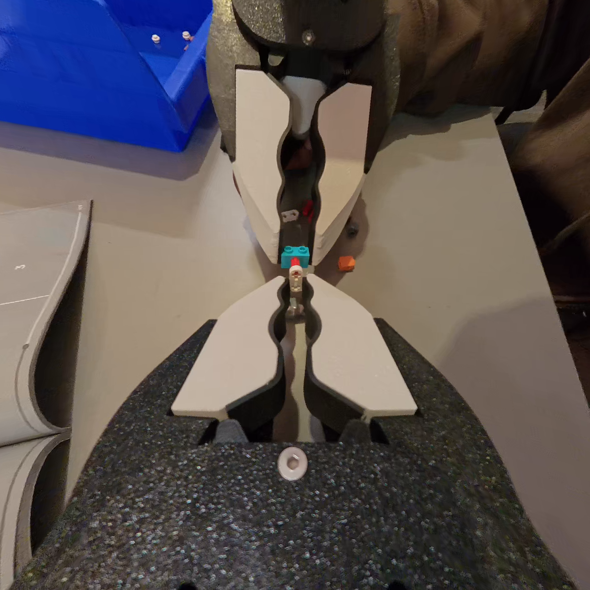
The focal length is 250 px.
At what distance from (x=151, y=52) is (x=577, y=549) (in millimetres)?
541

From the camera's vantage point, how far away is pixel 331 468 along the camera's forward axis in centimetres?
4.9

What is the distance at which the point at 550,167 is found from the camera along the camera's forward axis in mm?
200

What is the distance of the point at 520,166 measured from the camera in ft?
0.756

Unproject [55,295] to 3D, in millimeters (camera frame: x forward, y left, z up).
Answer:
(160, 155, 0)

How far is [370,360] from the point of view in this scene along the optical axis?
0.078m

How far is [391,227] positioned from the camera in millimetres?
205

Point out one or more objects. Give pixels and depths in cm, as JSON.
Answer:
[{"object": "table", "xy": [431, 223], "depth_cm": 20.6}]

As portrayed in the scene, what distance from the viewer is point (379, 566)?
0.038 meters

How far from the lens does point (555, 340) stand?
0.563 feet

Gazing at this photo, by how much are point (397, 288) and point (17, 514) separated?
241 mm

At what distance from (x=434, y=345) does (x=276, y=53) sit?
19.0 centimetres

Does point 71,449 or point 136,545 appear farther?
point 71,449

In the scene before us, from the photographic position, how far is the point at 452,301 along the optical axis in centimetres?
18.2

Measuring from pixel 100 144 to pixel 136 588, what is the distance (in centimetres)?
31.5

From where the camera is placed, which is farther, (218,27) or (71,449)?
(71,449)

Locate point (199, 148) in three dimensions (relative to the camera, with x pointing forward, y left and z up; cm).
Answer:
(23.4, 9.0, 13.8)

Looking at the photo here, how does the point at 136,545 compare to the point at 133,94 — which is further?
the point at 133,94
